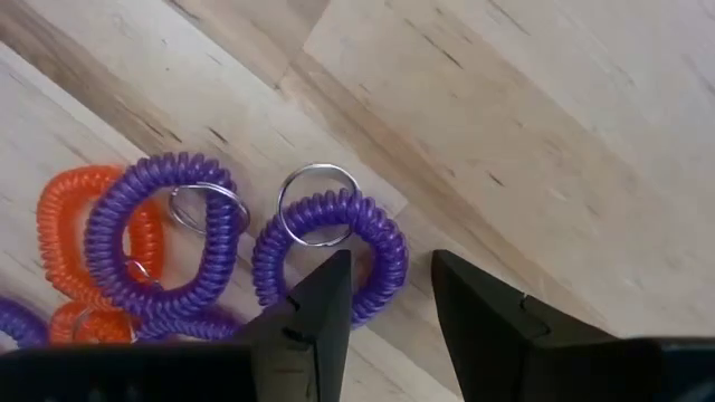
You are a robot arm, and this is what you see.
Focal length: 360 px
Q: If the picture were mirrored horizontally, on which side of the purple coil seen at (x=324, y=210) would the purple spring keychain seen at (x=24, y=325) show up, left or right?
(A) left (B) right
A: B
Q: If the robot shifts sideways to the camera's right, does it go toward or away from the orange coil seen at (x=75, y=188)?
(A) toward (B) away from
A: B
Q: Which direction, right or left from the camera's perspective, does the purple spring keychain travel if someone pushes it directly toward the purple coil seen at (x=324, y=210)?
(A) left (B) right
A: B
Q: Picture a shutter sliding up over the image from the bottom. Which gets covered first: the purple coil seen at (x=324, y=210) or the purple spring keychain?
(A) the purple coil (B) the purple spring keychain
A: B
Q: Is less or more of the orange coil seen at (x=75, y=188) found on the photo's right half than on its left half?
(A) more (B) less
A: B
